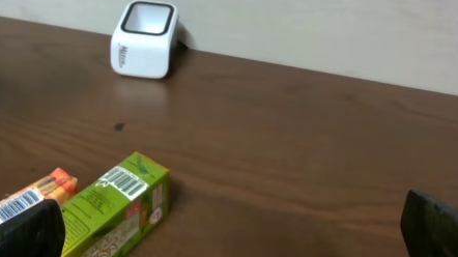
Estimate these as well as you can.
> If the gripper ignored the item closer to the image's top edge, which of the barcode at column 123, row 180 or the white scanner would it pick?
the barcode
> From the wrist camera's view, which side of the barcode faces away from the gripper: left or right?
left
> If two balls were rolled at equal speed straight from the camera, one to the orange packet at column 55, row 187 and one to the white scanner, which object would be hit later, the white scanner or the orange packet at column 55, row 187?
the white scanner
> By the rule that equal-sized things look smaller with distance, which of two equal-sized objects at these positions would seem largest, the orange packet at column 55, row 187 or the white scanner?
the orange packet
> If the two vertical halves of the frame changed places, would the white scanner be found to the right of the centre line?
yes
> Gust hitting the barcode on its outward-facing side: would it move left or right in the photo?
right
